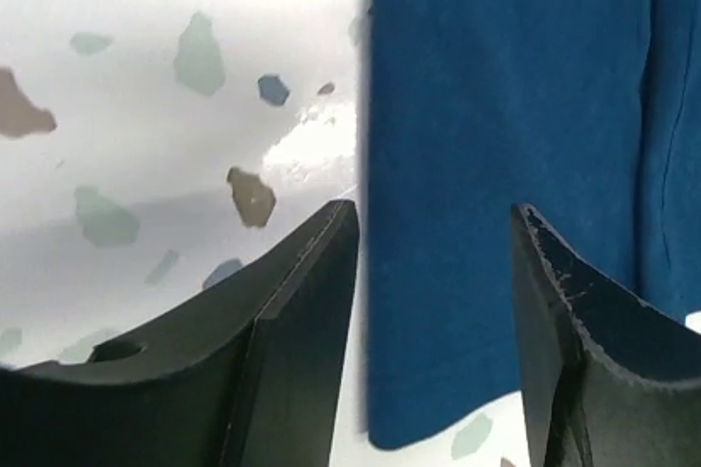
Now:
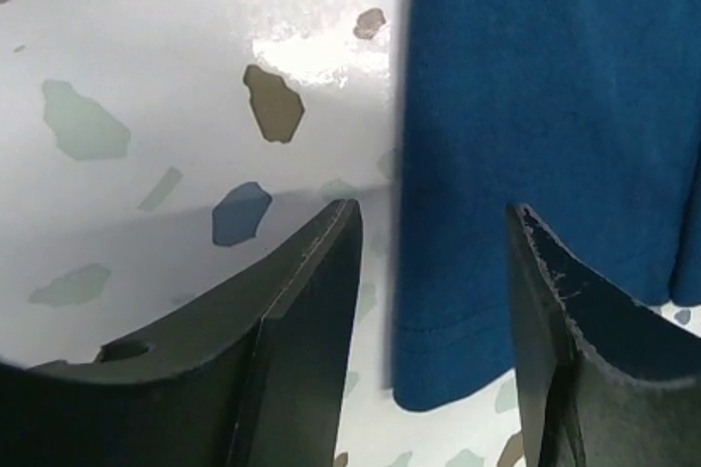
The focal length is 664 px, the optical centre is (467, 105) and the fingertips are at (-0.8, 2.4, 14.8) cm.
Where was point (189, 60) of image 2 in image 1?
[185, 166]
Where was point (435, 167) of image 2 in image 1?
[392, 241]
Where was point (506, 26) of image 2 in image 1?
[447, 126]
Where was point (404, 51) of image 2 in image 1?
[364, 150]
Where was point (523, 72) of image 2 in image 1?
[464, 161]
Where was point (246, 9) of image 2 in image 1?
[230, 124]
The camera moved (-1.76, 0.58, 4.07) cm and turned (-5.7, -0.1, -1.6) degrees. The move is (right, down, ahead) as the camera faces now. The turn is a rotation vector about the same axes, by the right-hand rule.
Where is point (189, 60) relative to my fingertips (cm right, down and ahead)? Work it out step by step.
In image 1: (185, 166)
Lens distortion: small
With the camera's turn undone = (185, 166) rotated by (5.7, 0.1, 1.6) degrees = (187, 92)
Shift in y = 92 - 60 = 32 px
Pixels from centre = 92 - 105 = -13 px
Depth = (focal length * move down - pixels from centre * move ahead) / shift = (664 * 0.58 - (-13) * 4.07) / 32 = (385.12 - (-52.91)) / 32 = 438.03 / 32 = 13.7 cm
Right of the camera = (x - centre x) * depth / focal length = (189 - 467) * 13.7 / 664 = -5.7 cm
Down from the camera = (y - centre y) * depth / focal length = (60 - 105) * 13.7 / 664 = -0.9 cm
From the fingertips = (right, down, depth) - fingertips = (-5.7, -0.9, 13.7) - (-0.8, 2.4, 14.8) = (-4.9, -3.3, -1.1) cm
Between the fingers? no
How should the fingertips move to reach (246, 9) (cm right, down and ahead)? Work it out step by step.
In image 1: (230, 124)
Lens distortion: small
With the camera's turn undone = (230, 124) rotated by (5.7, 0.1, 1.6) degrees = (231, 51)
Shift in y = 51 - 9 = 42 px
Pixels from centre = 51 - 105 = -54 px
Depth = (focal length * move down - pixels from centre * move ahead) / shift = (664 * 0.58 - (-54) * 4.07) / 42 = (385.12 - (-219.78)) / 42 = 604.9 / 42 = 14.4 cm
Right of the camera = (x - centre x) * depth / focal length = (246 - 467) * 14.4 / 664 = -4.8 cm
Down from the camera = (y - centre y) * depth / focal length = (9 - 105) * 14.4 / 664 = -2.1 cm
From the fingertips = (right, down, depth) - fingertips = (-4.8, -2.1, 14.4) - (-0.8, 2.4, 14.8) = (-4.0, -4.5, -0.4) cm
Between the fingers? no
